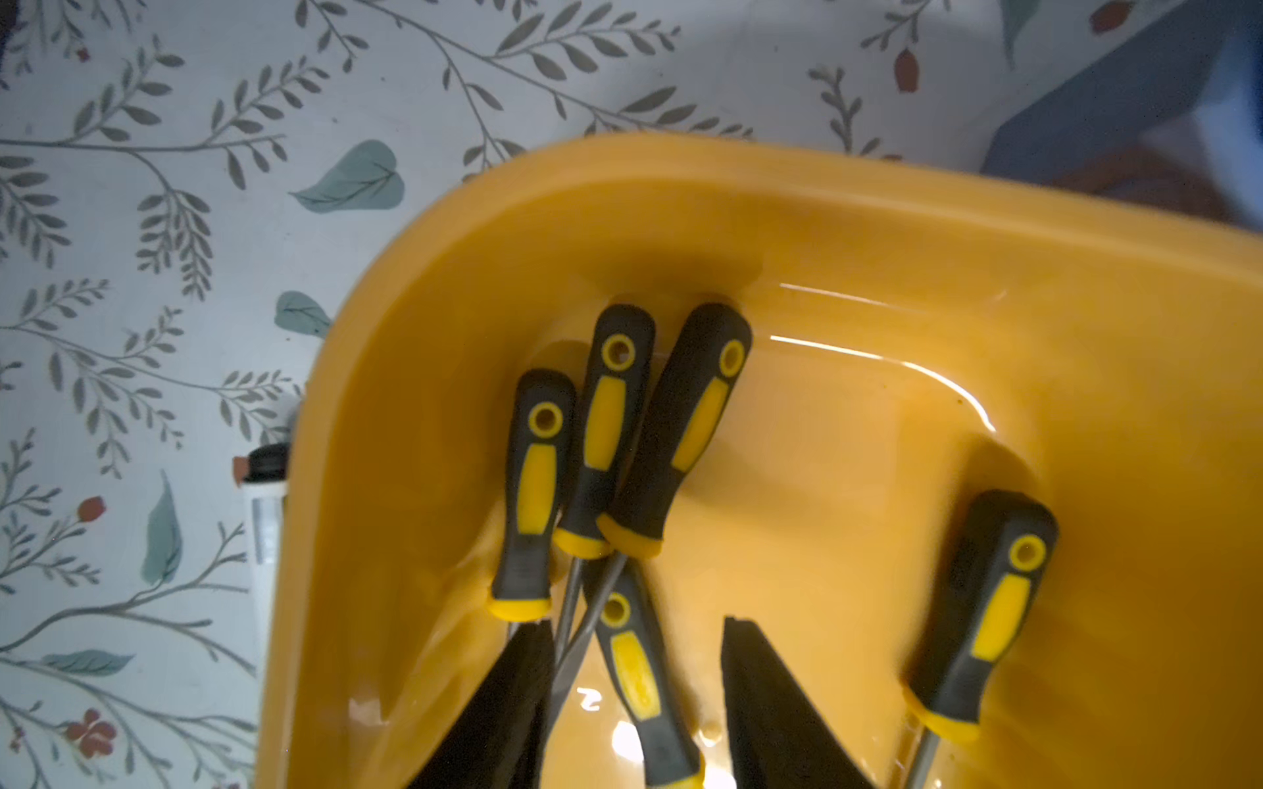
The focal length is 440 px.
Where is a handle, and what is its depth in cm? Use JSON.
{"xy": [712, 346], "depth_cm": 10.3}
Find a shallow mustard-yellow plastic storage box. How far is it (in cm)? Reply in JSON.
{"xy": [1002, 335], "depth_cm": 10.2}
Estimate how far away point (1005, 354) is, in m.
0.106
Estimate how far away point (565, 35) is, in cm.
11.9
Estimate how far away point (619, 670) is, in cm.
11.4
